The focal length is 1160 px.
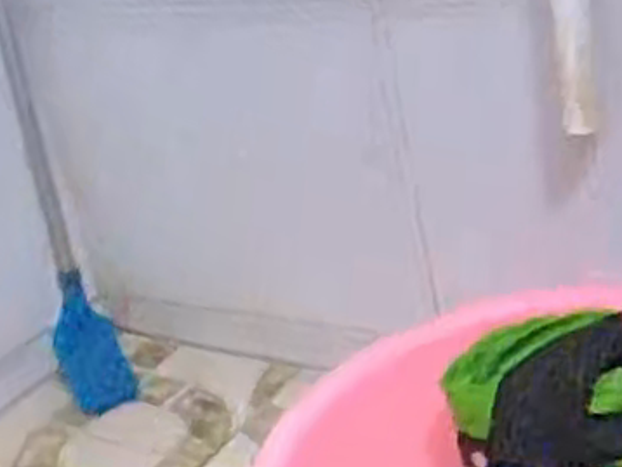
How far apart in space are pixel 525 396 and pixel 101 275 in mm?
571

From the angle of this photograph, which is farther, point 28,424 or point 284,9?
point 28,424

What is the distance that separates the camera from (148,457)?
104.0 centimetres

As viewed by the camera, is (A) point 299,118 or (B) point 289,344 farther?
(B) point 289,344

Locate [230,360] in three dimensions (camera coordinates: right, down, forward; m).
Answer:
(-0.081, 0.128, 1.188)

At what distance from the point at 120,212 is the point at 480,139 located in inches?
14.51

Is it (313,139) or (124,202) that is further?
(124,202)

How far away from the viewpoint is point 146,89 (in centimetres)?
102.0

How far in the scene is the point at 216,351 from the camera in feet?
3.93

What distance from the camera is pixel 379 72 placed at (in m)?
0.92

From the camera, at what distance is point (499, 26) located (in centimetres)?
84.1

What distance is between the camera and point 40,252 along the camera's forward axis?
45.63 inches

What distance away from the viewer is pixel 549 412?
2.388ft

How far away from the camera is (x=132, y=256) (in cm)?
116.7

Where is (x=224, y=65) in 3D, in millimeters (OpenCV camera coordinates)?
(-70, -139, 967)

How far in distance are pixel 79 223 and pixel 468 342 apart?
46.6cm

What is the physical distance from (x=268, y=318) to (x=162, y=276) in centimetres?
11.6

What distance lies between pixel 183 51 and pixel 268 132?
10.2cm

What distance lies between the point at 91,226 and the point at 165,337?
5.76 inches

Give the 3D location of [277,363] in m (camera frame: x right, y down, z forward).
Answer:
(-0.033, 0.130, 1.163)

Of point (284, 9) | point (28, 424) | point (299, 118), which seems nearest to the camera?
point (284, 9)

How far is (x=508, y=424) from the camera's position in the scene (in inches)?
29.32

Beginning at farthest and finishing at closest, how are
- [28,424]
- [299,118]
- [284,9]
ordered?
[28,424], [299,118], [284,9]
